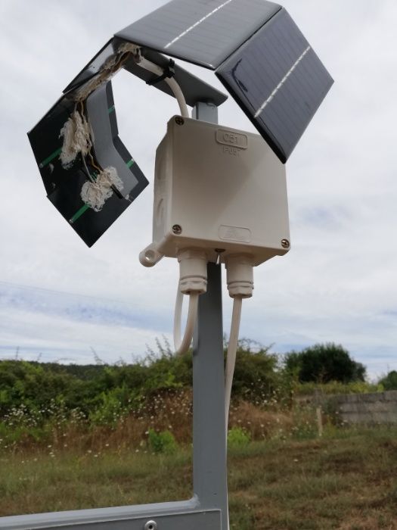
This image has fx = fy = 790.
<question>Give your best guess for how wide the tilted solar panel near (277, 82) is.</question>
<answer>Roughly 0.080 m.</answer>
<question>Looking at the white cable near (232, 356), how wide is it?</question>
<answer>0.006 m or so.</answer>
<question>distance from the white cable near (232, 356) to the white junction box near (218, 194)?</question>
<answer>About 0.138 m.</answer>
